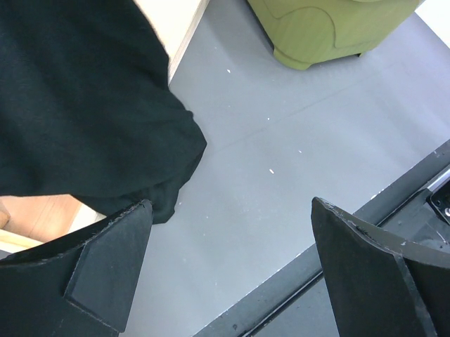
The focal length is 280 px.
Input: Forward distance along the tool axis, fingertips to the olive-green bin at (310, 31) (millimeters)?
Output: 338
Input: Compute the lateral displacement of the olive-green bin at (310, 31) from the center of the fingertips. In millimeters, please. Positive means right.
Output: 118
